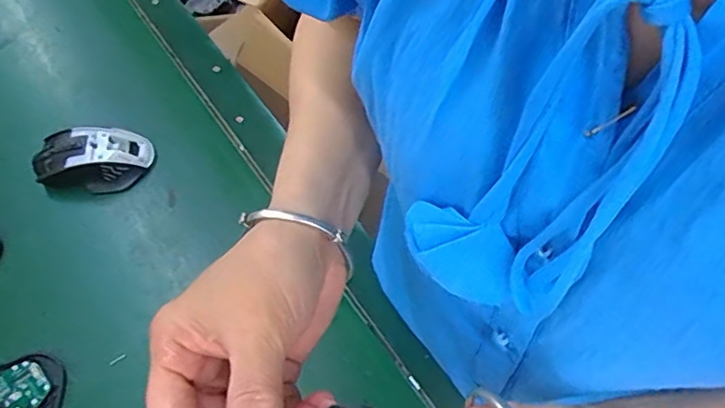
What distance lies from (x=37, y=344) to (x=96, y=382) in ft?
0.22

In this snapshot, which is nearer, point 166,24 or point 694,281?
point 694,281

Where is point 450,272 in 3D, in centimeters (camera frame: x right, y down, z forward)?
(3.7, 2.9, 23.2)

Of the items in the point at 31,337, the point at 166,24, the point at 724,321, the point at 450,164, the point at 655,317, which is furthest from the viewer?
the point at 166,24

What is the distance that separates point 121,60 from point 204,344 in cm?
79.6

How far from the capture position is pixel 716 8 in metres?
0.14

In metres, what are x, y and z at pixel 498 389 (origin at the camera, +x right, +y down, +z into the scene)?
(0.077, 0.105, 0.313)

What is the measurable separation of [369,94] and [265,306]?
9.9cm

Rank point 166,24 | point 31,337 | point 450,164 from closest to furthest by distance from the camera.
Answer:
point 450,164
point 31,337
point 166,24

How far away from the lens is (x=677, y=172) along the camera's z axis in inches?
6.50

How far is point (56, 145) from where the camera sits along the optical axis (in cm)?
56.8

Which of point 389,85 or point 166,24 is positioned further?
point 166,24

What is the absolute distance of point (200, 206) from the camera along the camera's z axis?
581mm

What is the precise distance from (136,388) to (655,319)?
43.1 cm

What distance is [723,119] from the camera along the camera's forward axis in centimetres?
15.4

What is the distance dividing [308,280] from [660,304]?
0.437 feet

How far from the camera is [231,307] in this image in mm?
224

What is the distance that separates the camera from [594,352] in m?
0.22

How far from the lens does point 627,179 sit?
176mm

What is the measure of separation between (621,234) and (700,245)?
0.080 ft

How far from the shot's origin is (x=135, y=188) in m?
0.58

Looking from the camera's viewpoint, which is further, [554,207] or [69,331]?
[69,331]

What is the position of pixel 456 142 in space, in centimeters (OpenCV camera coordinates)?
(3.5, -2.3, 20.5)
